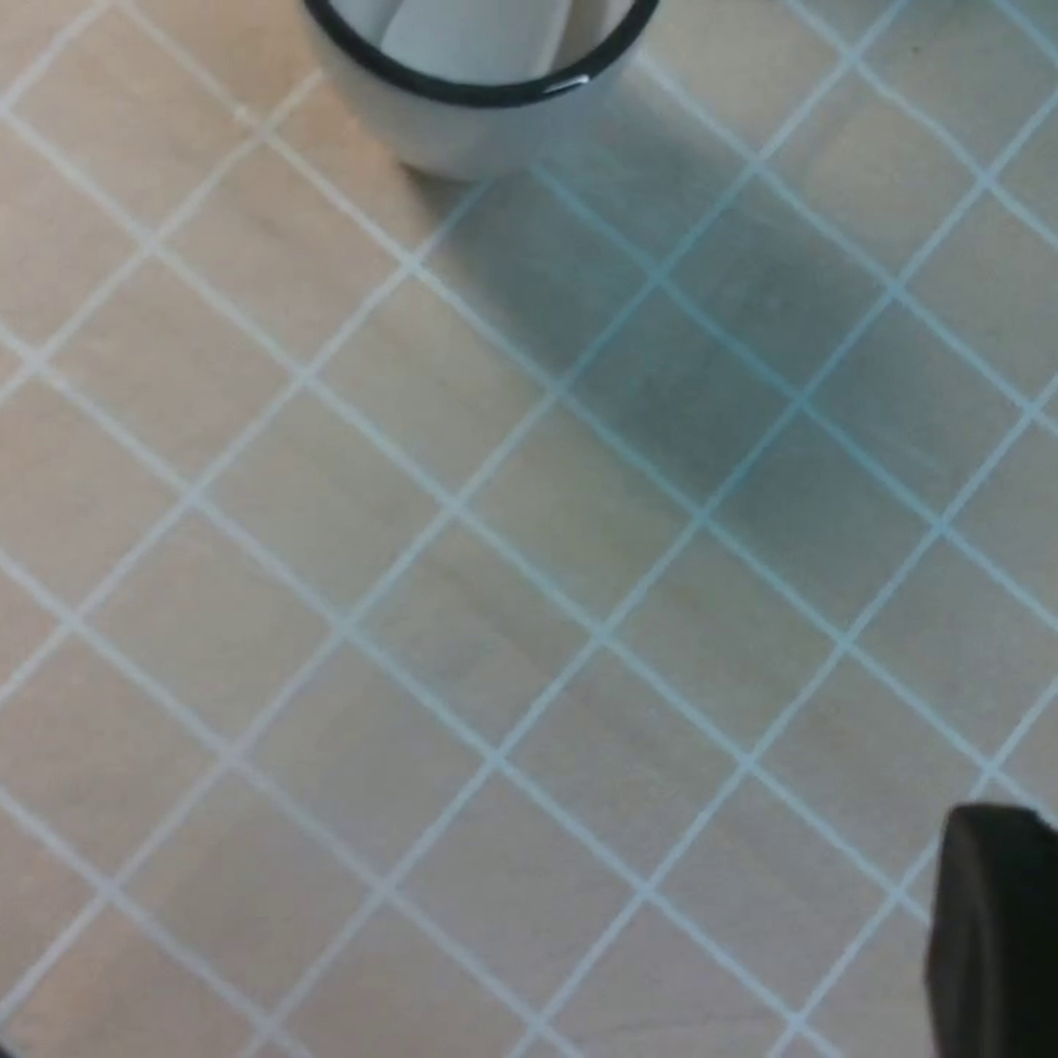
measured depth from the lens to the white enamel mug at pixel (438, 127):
26.7 centimeters
